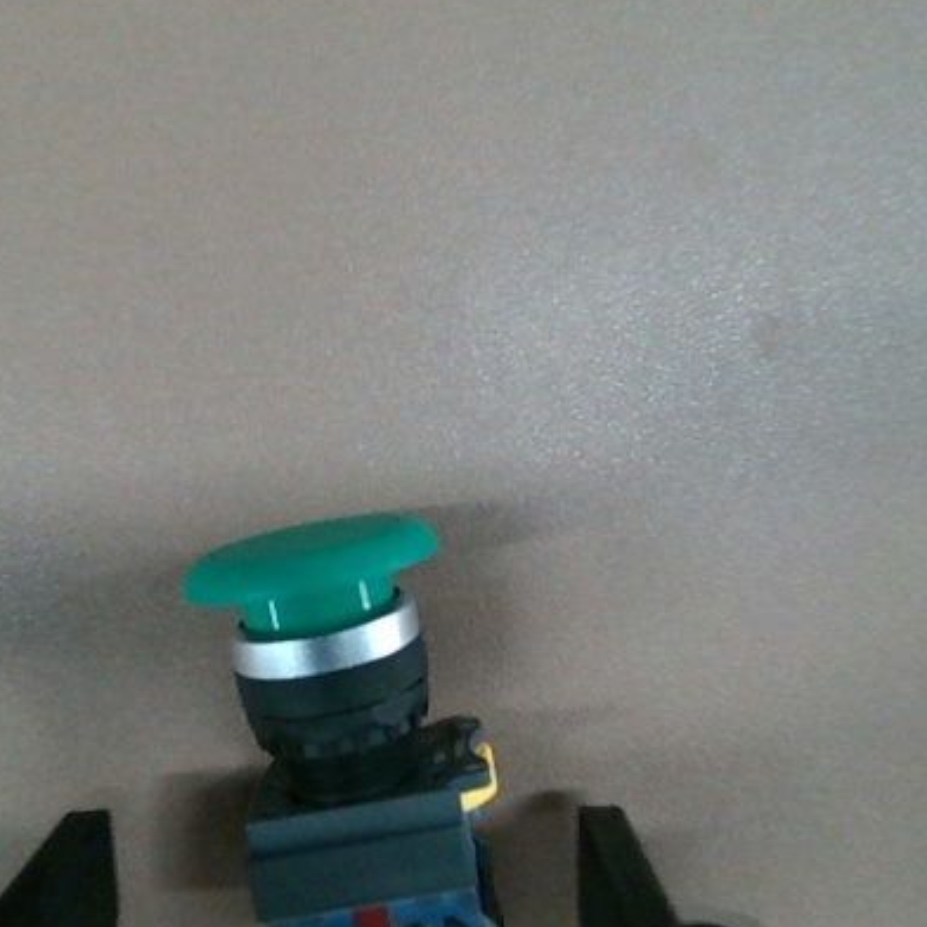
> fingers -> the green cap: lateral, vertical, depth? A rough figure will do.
Left by 0.00 m; up by 0.05 m; back by 0.03 m.
